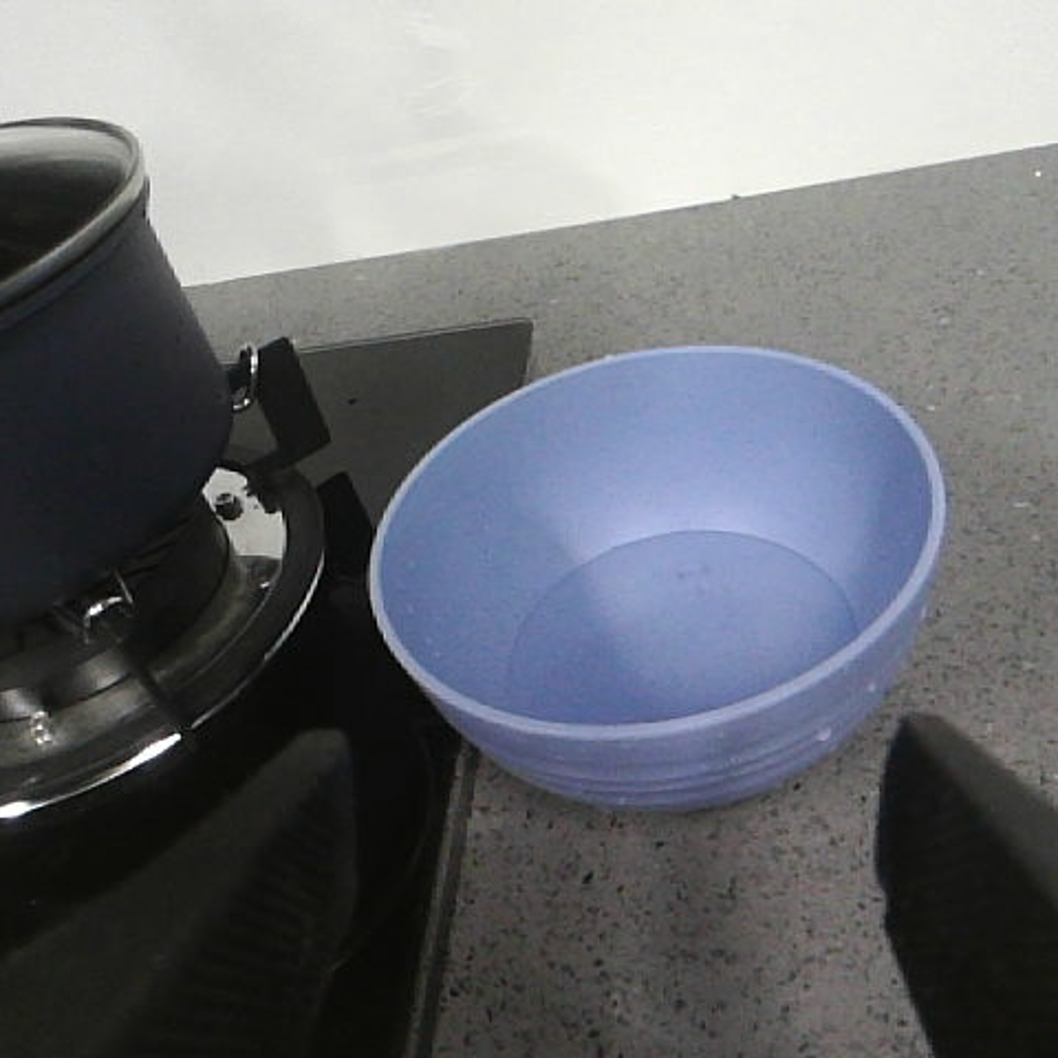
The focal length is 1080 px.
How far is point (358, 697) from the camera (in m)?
0.343
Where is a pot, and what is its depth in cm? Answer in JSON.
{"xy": [71, 395], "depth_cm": 28.1}
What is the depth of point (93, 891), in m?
0.304
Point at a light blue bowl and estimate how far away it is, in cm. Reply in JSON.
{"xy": [653, 574], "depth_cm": 34.9}
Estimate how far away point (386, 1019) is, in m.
0.261
